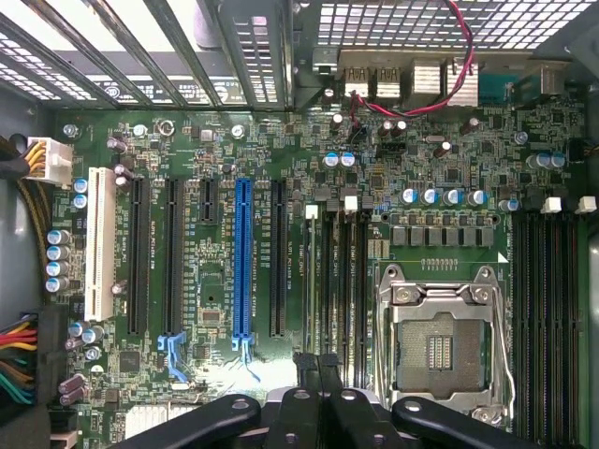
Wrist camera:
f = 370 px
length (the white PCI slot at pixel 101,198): 8.4 centimeters.
